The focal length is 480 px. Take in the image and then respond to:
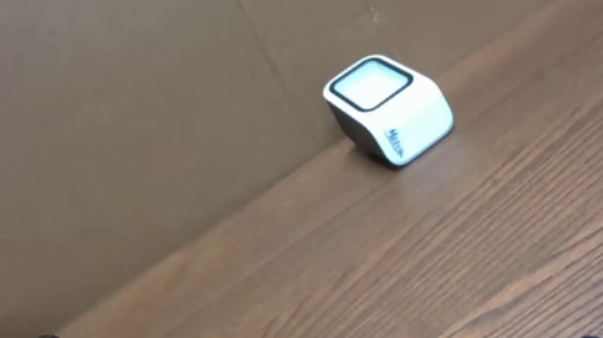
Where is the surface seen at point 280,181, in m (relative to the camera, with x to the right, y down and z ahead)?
(-0.029, 0.018, 0.660)

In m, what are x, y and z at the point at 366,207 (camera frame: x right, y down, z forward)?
(0.065, 0.039, 0.475)

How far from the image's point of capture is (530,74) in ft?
1.747

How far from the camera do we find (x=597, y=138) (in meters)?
0.382

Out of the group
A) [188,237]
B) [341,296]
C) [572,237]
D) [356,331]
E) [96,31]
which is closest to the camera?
[572,237]

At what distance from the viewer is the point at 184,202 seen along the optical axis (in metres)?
0.636

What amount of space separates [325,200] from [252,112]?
168 millimetres

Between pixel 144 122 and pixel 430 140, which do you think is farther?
pixel 144 122

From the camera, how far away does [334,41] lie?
62.7 centimetres

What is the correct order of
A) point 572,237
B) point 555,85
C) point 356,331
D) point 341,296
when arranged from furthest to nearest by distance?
point 555,85
point 341,296
point 356,331
point 572,237

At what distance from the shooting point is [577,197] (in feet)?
1.118

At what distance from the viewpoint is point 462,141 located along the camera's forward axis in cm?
48.7

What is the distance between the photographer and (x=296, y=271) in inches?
17.55

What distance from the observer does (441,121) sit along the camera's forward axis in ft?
1.664

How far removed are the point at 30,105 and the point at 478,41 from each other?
0.587 meters

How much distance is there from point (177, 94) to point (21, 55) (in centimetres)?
17.3

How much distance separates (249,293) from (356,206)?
0.138 metres

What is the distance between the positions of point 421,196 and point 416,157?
0.248 ft

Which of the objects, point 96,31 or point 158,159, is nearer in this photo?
point 96,31

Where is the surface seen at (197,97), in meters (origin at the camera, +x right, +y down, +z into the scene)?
(-0.129, -0.088, 0.604)

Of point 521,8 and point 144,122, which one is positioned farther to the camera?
point 521,8

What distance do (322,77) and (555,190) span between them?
0.350 metres

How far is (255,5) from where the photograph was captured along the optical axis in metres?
0.591
